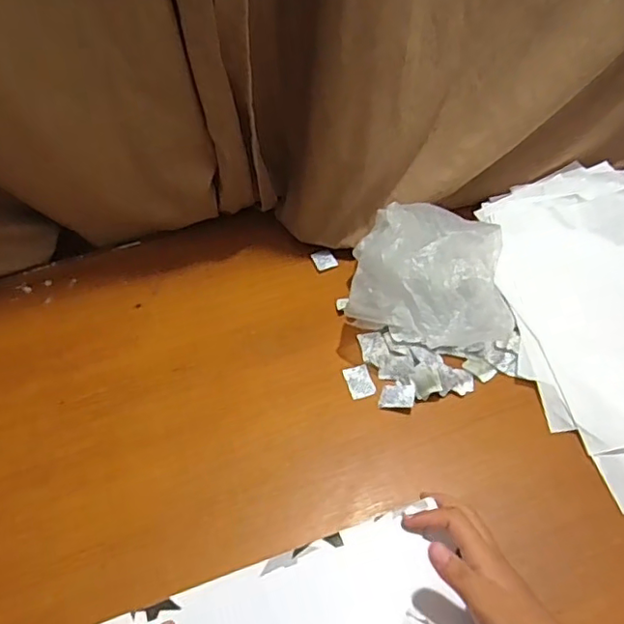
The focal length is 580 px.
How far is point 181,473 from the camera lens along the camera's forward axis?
62.9cm

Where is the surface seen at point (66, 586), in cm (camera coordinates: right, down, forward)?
(-23.4, 26.1, 55.3)

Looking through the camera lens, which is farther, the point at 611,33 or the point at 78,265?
the point at 78,265

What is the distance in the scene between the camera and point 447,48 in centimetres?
65.9

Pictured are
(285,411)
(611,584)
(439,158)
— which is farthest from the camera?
(439,158)

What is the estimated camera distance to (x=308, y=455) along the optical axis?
2.081 ft

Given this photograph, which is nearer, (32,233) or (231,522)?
(231,522)

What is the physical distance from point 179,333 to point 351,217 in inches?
10.52

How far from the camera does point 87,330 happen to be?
0.73 metres

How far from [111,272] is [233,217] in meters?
0.19

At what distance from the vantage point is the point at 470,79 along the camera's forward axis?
70.0 centimetres

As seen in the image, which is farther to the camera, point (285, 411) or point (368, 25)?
point (285, 411)

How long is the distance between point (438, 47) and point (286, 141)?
0.21m

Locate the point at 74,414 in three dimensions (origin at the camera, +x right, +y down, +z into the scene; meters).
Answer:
(-0.270, 0.117, 0.659)

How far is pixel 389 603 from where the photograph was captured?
43.7 cm

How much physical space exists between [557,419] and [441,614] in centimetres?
29.0

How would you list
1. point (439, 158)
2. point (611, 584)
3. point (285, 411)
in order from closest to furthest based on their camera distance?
point (611, 584), point (285, 411), point (439, 158)

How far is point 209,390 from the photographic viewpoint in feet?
2.23

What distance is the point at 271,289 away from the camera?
768 millimetres

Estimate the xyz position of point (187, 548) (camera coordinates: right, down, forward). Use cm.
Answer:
(-12.5, 23.8, 58.7)

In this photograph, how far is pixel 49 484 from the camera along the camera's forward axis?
613 millimetres

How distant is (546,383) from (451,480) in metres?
0.16

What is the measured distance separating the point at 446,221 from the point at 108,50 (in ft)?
1.35
